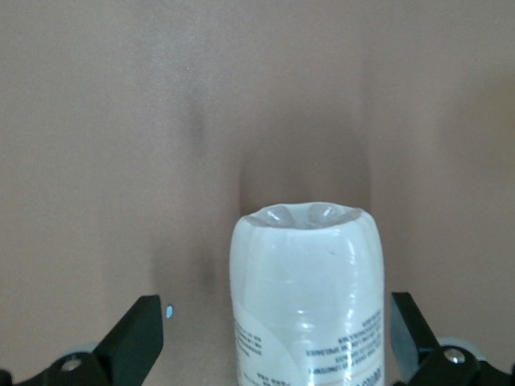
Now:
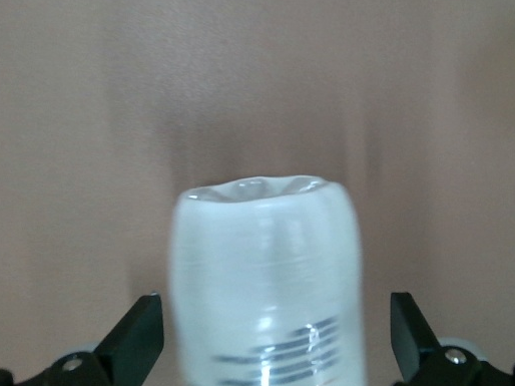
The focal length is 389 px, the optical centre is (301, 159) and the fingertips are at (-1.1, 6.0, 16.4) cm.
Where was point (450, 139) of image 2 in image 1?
[429, 178]
